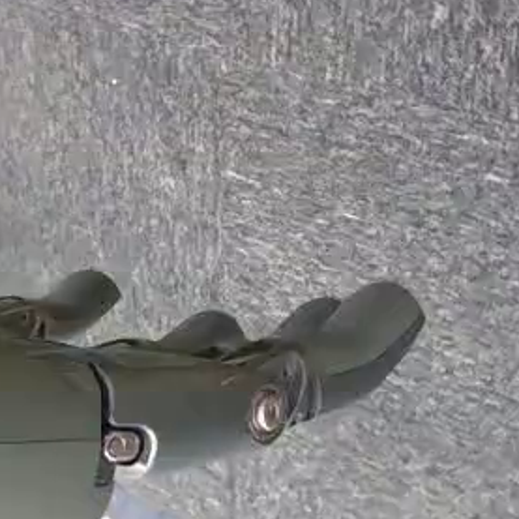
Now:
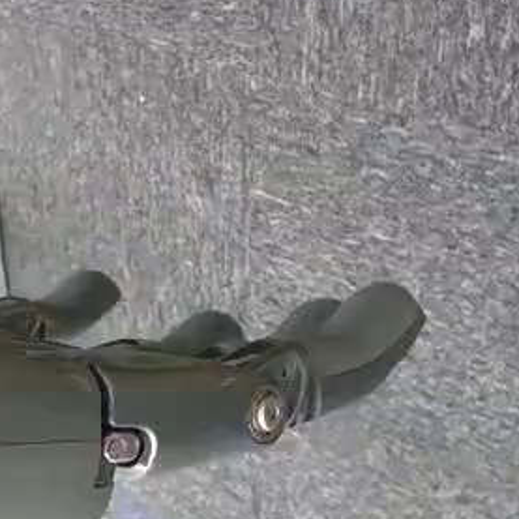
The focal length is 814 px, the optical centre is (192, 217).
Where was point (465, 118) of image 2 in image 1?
[430, 99]
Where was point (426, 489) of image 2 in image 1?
[396, 463]
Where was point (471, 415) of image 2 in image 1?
[438, 389]
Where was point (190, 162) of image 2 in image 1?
[163, 144]
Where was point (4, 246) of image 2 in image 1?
out of view
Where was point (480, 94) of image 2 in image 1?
[445, 75]
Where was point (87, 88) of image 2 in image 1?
[60, 72]
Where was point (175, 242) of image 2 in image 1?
[148, 224]
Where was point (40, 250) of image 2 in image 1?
[15, 233]
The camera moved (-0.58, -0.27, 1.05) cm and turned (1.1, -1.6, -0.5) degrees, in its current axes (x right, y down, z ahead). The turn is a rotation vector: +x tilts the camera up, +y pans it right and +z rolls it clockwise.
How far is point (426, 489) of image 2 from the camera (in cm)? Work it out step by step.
Match in image 1: (396, 463)
Lens distortion: small
Corrected for the turn = (396, 463) rotated by (-1.1, 1.6, 0.5) degrees = (419, 484)
Parallax in x = 419 - 426 = -7 px, too small to triangulate
Depth ≈ 88.3 cm
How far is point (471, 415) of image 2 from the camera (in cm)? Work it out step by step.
Match in image 1: (438, 389)
Lens distortion: small
Corrected for the turn = (438, 389) rotated by (-1.1, 1.6, 0.5) degrees = (463, 409)
Parallax in x = 463 - 471 = -8 px, too small to triangulate
Depth ≈ 80.7 cm
